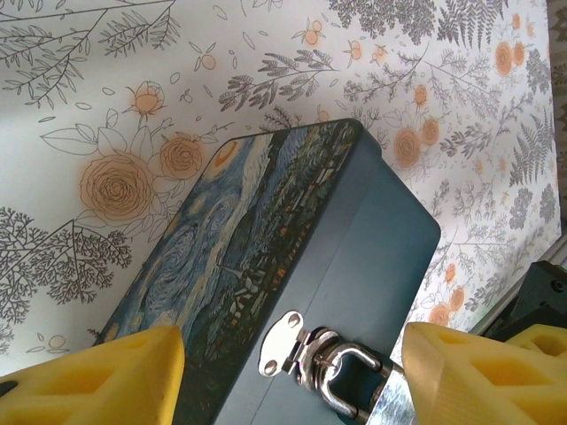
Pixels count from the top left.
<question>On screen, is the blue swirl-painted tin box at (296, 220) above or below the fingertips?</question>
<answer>above</answer>
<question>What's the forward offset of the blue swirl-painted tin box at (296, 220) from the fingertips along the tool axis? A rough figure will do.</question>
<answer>roughly 4 centimetres</answer>
